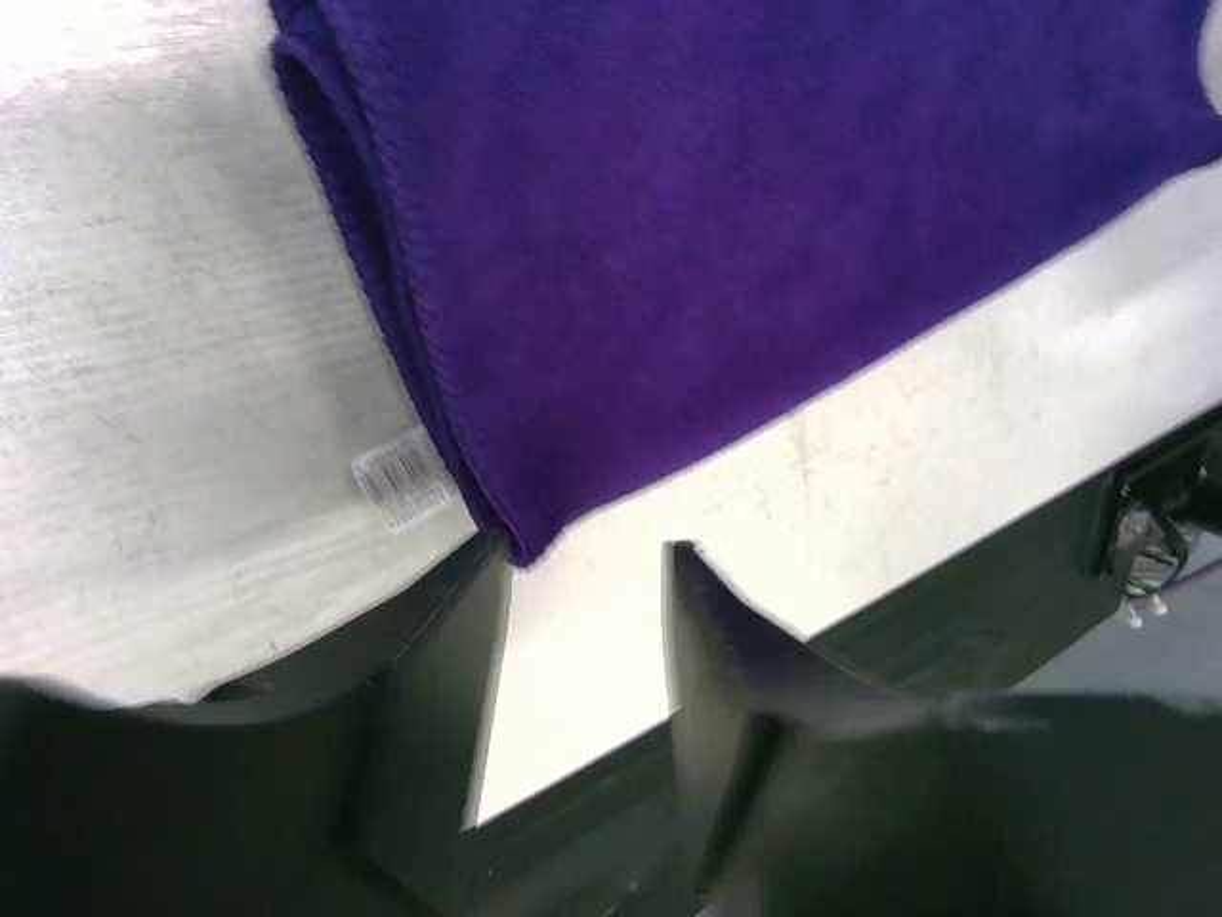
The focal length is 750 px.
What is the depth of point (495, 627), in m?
0.137
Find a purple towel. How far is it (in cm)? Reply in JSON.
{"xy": [638, 220], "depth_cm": 18.4}
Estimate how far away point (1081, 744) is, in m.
0.032
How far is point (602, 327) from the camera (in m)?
0.191
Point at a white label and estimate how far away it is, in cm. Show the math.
Position in the image: (401, 476)
Opposite edges: (371, 499), (440, 462)
Apparent span = sqrt((440 - 371)**2 + (499 - 462)**2) = 78 px
Actual span ~ 1.9 cm
Depth = focal length * actual span / apparent span = 750 * 1.9 / 78 = 18.3 cm
